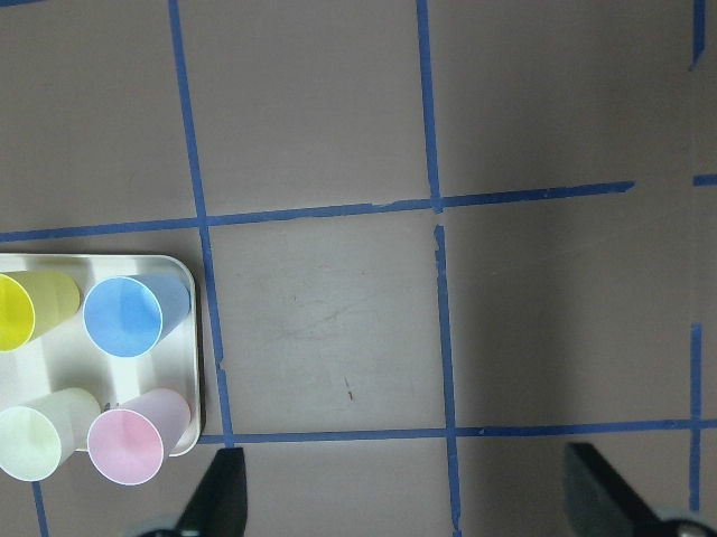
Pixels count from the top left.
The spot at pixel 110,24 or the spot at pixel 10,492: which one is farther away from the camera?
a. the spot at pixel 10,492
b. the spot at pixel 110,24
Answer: a
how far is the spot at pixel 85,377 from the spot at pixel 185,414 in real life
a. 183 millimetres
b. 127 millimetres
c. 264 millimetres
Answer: b
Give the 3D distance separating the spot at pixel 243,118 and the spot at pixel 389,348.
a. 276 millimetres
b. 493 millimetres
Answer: a
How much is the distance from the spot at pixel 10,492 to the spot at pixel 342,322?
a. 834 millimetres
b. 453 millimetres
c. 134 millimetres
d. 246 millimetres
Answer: b
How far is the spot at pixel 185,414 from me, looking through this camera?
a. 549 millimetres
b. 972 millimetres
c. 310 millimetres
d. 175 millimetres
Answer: a
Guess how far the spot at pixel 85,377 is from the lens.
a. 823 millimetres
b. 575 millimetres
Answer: b
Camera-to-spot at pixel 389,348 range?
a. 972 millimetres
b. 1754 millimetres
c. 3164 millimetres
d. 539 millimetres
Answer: d
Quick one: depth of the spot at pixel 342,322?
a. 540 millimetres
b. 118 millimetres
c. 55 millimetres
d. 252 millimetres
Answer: a
